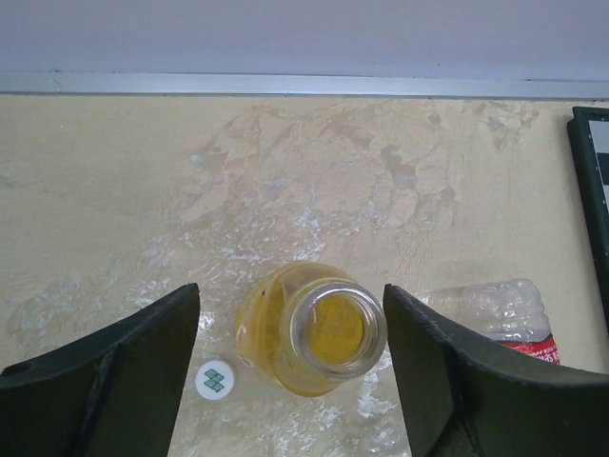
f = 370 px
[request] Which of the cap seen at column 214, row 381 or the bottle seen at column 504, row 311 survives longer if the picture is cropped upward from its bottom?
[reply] The bottle.
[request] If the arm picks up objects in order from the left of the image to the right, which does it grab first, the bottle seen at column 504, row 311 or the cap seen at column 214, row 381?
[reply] The cap.
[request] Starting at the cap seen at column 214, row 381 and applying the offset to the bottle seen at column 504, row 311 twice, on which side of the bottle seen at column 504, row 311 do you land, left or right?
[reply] Right.
